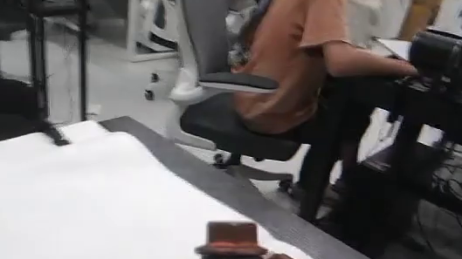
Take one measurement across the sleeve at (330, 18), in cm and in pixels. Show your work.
Actual span ≈ 10.9 cm
Opposite edges: (305, 18), (345, 18)
Span in pixels = 345 - 305 = 40 px
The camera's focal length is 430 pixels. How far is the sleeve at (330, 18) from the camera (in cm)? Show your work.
Distance = focal length * actual span / span in pixels = 430 * 10.9 / 40 = 117.2 cm
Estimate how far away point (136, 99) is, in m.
2.658
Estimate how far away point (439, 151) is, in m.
1.764
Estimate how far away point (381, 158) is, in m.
1.593
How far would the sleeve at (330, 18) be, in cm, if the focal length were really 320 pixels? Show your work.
Distance = focal length * actual span / span in pixels = 320 * 10.9 / 40 = 87.2 cm
